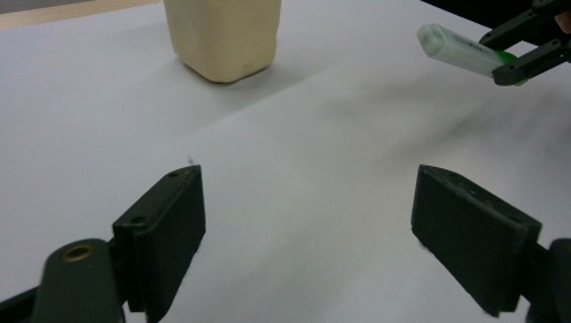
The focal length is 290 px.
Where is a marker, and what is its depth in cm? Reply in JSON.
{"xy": [446, 46], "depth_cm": 19.9}
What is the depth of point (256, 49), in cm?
26.6
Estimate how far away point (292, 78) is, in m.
0.301
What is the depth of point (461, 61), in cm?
21.2
